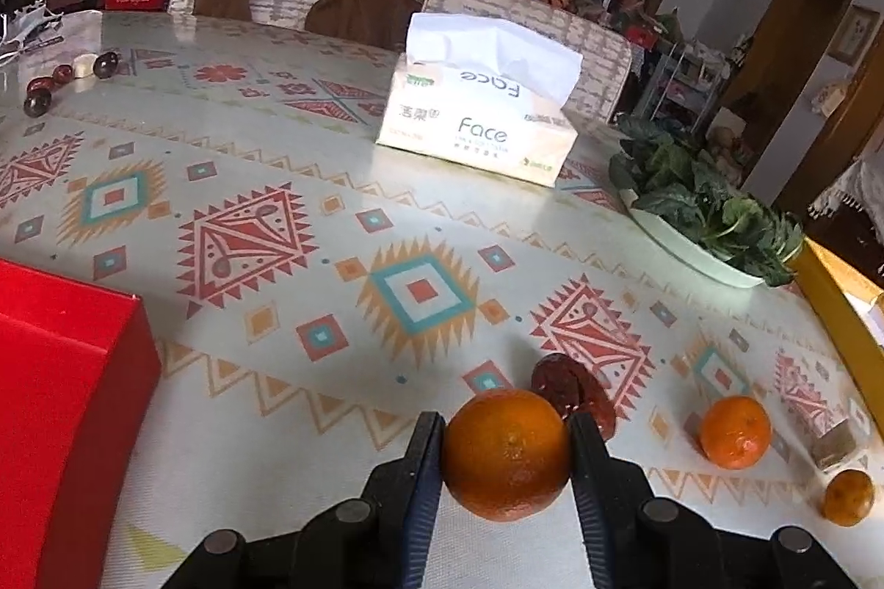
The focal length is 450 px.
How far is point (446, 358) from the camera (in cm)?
18.3
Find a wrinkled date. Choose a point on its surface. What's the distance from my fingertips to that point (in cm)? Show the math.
Where the fingertips would meet: pixel (506, 425), depth ≈ 13.1 cm
Wrinkled date: pixel (573, 393), depth ≈ 16.4 cm
Forward = object depth − fingertip depth = 16.4 − 13.1 = 3.3 cm
Right of the fingertips ≈ 2.4 cm
Down from the fingertips ≈ -0.3 cm
Total distance = √(forward² + right² + down²) = √(3.3² + 2.4² + (-0.3)²) = 4.1 cm
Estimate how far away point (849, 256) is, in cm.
133.0
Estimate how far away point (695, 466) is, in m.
0.19
